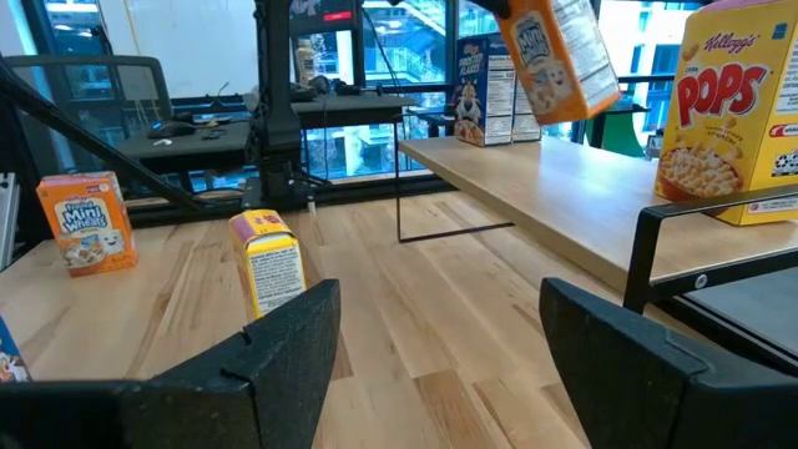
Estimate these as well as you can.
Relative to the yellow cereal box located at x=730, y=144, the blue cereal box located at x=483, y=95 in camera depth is farther.
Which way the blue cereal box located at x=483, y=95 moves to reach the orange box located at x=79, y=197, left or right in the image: left.
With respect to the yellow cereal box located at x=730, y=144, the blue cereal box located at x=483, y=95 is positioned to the left in the frame.
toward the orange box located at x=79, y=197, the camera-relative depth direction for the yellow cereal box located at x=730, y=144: farther
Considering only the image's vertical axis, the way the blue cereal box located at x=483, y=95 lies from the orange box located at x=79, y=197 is up.
